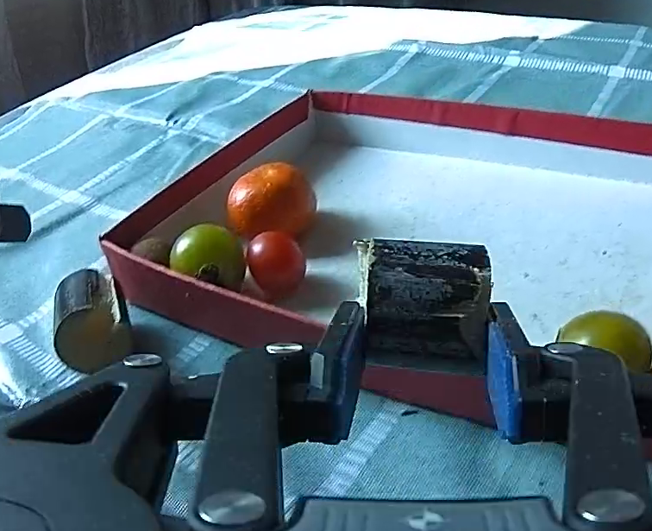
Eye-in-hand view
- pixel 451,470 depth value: 20.0 cm
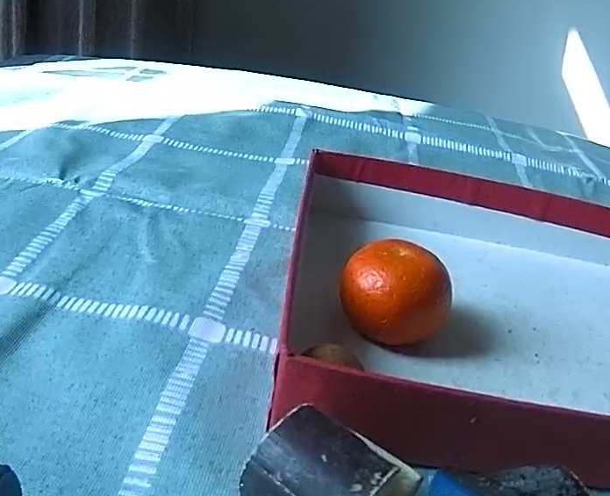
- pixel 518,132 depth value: 62.0 cm
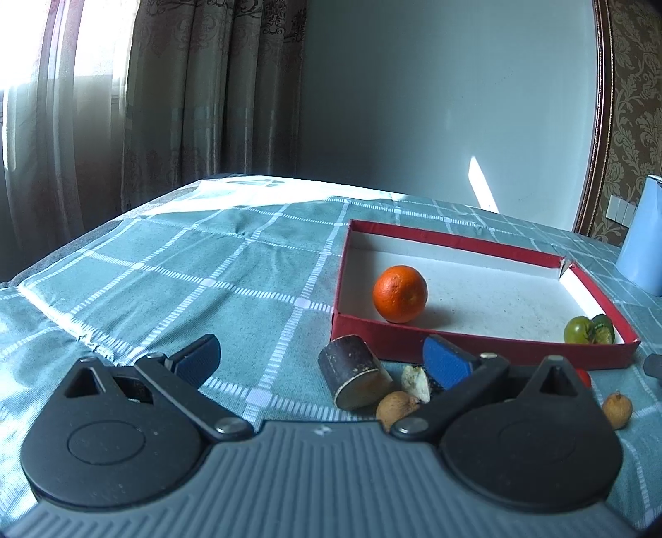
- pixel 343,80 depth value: 112.9 cm
